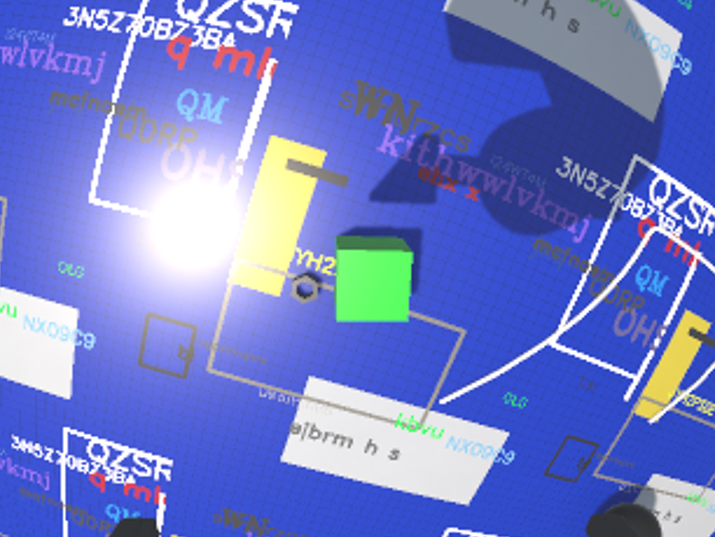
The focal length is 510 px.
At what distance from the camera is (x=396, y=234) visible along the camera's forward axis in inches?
12.38

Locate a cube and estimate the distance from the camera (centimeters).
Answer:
(372, 279), 27.9 centimeters

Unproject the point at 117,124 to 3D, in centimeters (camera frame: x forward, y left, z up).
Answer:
(28.4, 14.4, 9.5)

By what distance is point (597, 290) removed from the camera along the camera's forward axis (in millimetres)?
332

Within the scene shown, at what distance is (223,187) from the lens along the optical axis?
0.984 ft

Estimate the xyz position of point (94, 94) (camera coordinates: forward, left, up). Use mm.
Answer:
(278, 159, 116)

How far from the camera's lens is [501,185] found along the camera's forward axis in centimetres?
31.0

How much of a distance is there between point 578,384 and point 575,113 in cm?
19.4

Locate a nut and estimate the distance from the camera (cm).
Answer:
(304, 279), 30.9 cm

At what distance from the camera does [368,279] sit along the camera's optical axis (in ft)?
0.913

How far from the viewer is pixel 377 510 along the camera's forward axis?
0.368 meters

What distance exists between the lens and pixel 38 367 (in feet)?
1.046

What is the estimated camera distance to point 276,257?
313 millimetres
